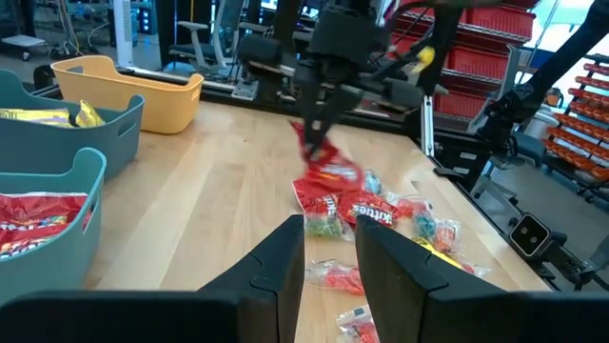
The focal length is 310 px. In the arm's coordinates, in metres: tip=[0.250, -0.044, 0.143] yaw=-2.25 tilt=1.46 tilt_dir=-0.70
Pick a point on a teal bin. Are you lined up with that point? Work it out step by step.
Teal bin: pixel (49, 267)
Where the gripper would land, going straight down: below the image
Offset right in the image ~ -0.151 m
Offset up in the image ~ 0.050 m
Image right, in the arm's axes = (cos(yaw), sin(yaw)) = (cos(-2.25), sin(-2.25)) = (-0.628, -0.778)
Image up, in the arm's axes = (-sin(yaw), cos(yaw)) = (0.778, -0.628)
Move = offset right * image right + offset up * image up = -0.151 * (-0.628, -0.778) + 0.050 * (0.778, -0.628) = (0.134, 0.086) m
Goal = tip + move = (0.250, -0.044) + (0.134, 0.086) = (0.384, 0.042) m
Length of the move = sqrt(0.134**2 + 0.086**2) = 0.159 m
Lined up (within 0.02 m)? 0.159 >= 0.02, so no
